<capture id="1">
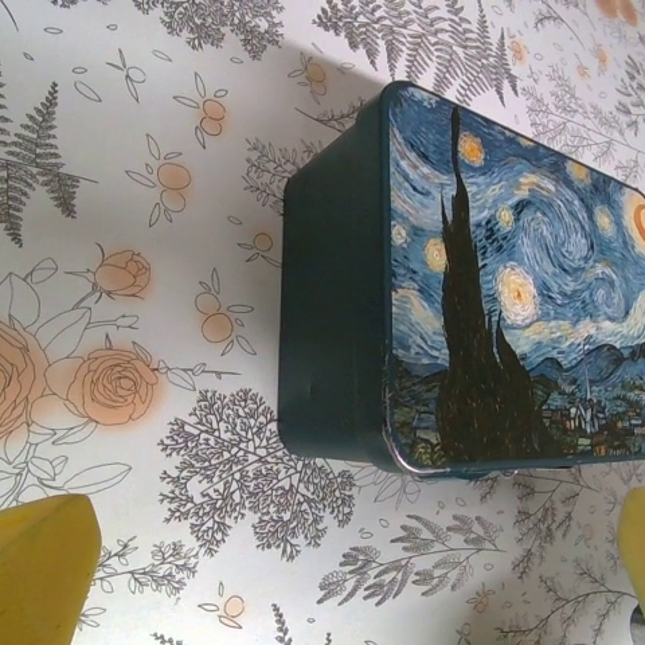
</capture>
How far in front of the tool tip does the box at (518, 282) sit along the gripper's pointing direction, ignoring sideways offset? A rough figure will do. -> 109 mm
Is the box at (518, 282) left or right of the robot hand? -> right
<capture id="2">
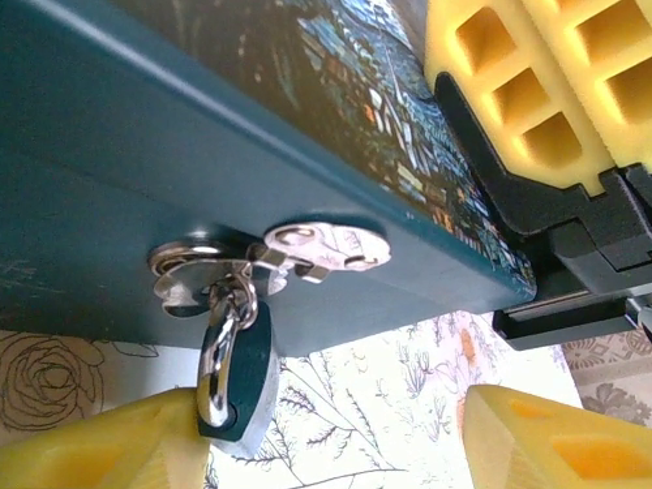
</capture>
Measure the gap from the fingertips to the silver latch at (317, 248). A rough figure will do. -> 39 mm
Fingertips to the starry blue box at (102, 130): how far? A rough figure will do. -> 68 mm
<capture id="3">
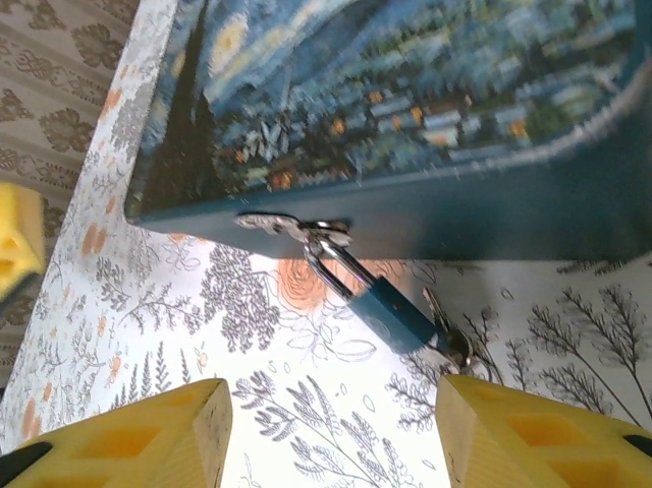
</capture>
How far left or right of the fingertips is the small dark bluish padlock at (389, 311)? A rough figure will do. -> right by 16 mm
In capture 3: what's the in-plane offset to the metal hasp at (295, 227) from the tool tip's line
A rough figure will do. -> left by 10 mm, up by 30 mm
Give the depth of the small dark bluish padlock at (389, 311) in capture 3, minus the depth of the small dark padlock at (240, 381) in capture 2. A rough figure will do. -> 28 mm
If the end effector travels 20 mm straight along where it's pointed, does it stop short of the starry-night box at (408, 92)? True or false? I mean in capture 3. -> false
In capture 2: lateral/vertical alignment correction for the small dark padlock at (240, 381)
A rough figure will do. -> left by 17 mm, up by 10 mm
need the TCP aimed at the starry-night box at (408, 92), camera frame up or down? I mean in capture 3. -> up
